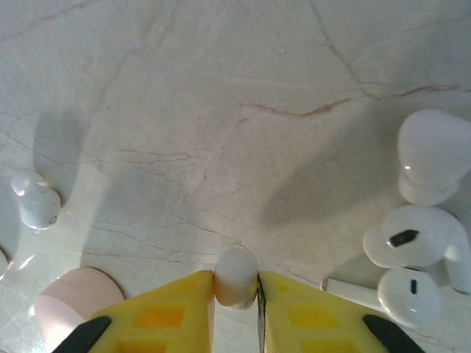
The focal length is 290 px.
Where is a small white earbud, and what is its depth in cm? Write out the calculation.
Pixel: (40, 202)
Opposite edges: (29, 171), (46, 228)
Size in the image = sqrt((46 - 29)**2 + (228 - 171)**2) = 59 px
Physical size ~ 2.7 cm
Depth = focal length * physical size / size in the image = 290 * 2.7 / 59 = 13.3 cm
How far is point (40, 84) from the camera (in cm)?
11.0
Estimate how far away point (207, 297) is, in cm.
7.3
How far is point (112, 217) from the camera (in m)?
0.128
